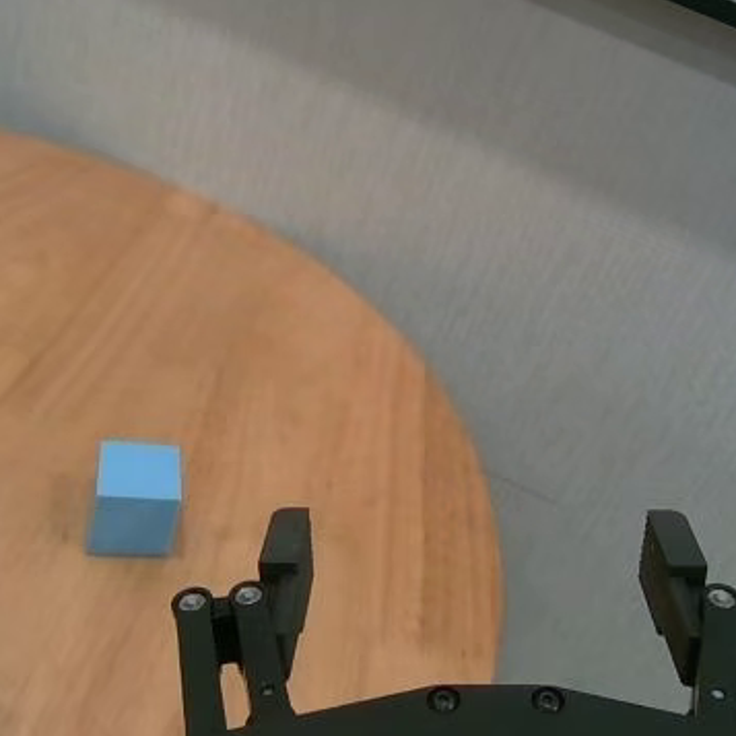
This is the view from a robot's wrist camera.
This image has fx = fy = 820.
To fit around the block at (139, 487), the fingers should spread 1.1 inches.
